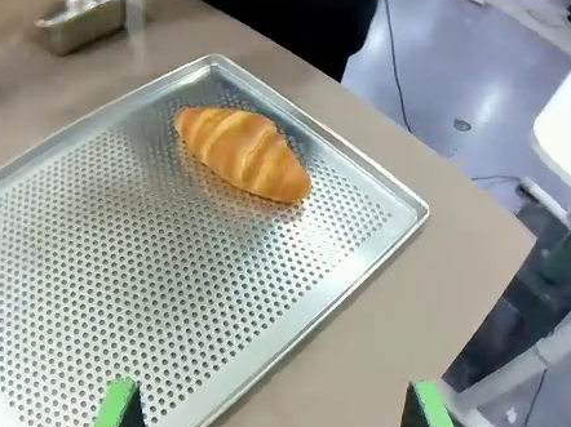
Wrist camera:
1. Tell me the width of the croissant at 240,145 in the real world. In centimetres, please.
6.5 cm
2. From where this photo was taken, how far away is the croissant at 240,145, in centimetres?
38.5 cm
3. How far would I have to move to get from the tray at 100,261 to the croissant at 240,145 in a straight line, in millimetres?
151 mm
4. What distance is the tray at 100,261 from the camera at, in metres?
0.364 m
